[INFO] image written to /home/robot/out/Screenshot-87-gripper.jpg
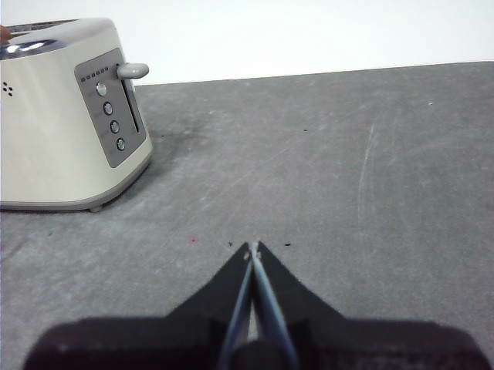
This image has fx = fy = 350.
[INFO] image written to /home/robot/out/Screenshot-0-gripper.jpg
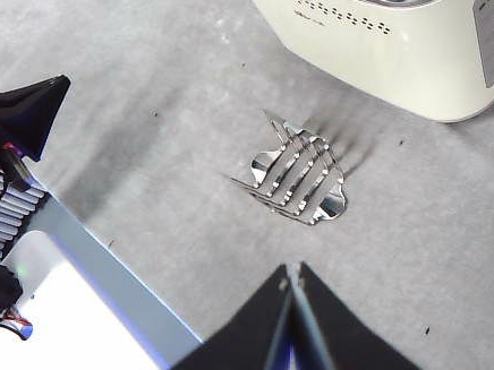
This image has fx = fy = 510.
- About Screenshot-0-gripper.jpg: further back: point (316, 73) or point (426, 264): point (316, 73)
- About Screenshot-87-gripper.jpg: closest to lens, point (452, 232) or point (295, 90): point (452, 232)
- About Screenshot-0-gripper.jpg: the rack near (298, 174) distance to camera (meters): 0.49
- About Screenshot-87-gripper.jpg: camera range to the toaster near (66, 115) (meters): 0.33
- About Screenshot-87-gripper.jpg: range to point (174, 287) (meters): 0.28
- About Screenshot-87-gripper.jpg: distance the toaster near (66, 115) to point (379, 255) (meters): 0.31
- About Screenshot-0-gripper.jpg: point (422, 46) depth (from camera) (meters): 0.33
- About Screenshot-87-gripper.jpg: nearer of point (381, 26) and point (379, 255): point (379, 255)
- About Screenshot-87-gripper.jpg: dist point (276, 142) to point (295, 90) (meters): 0.22
